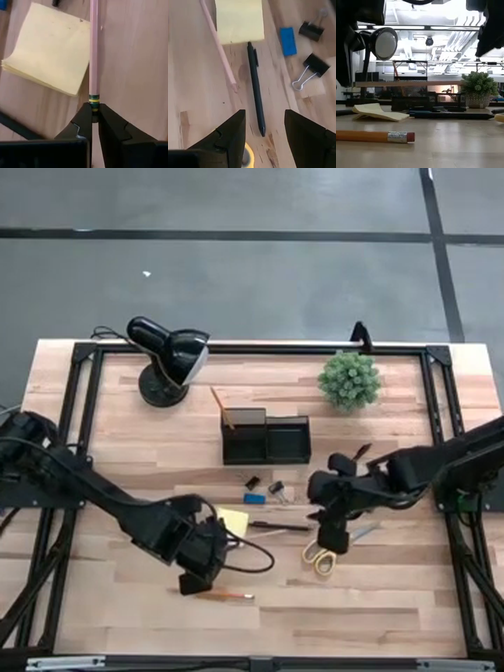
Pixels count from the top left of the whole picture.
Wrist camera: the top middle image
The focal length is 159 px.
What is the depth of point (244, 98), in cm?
23.6
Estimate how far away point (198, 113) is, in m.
0.240
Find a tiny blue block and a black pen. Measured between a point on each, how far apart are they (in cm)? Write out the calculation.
Tiny blue block: pixel (288, 41), depth ≈ 24.1 cm
Black pen: pixel (256, 95), depth ≈ 22.9 cm
Difference across the image ≈ 9.5 cm
Depth difference = 24.1 − 22.9 = 1.2 cm
Distance = √(difference across the image² + depth difference²) = √(9.5² + 1.2²) = 9.6 cm
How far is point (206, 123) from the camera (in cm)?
23.5
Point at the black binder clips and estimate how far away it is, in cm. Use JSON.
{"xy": [314, 64], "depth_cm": 22.4}
